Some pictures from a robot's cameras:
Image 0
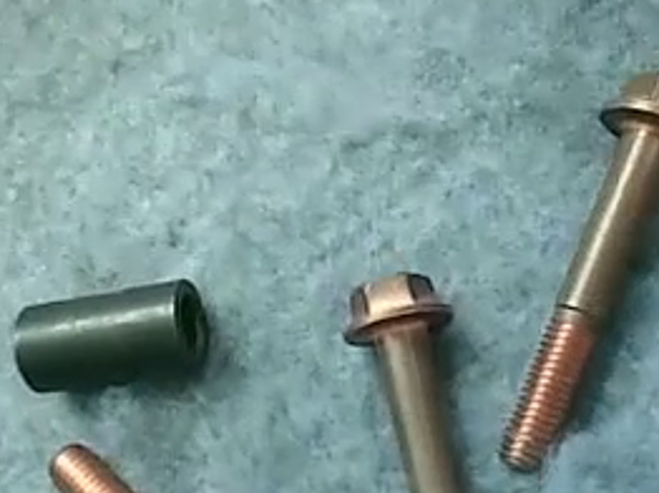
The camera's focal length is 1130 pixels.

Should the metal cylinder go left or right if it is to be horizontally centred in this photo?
right
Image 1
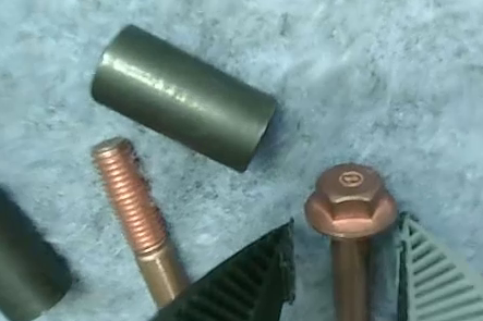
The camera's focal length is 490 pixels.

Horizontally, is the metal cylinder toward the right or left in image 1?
left
